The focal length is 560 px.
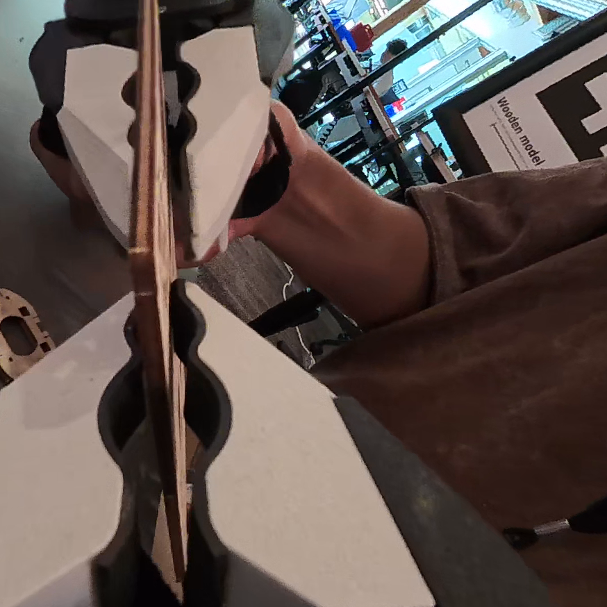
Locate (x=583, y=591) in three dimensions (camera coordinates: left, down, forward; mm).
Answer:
(-117, 128, 273)

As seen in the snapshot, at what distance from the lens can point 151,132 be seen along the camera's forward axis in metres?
0.101

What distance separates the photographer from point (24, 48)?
0.895 ft

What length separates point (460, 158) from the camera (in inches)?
27.13

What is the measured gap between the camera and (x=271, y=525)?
73 mm

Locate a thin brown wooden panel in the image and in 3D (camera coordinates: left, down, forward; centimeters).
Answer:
(150,152), at (2.8, -2.6, 9.6)

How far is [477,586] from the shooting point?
0.233ft

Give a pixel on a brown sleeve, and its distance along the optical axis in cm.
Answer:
(513, 223), 42.3 cm

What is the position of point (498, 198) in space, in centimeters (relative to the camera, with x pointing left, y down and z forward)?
(-12.4, -7.0, 43.7)

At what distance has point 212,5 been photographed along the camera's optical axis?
0.667ft

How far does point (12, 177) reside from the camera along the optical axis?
8.32 inches

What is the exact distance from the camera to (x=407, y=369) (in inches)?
15.07

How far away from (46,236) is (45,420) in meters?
0.152
